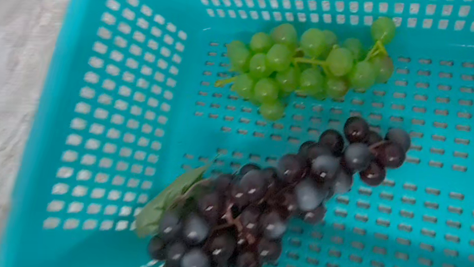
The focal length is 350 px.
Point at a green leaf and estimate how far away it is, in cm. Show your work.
Position in the image: (148, 217)
Edge pixels: (137, 234), (193, 169)
Span in pixels = √((193 - 137)² + (234 - 169)²) = 86 px
True span ≈ 6.2 cm
Depth = focal length · true span / span in pixels = 350 · 6.2 / 86 = 25.2 cm
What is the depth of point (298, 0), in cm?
24.9
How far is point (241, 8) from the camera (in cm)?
27.5
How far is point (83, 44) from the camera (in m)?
0.221
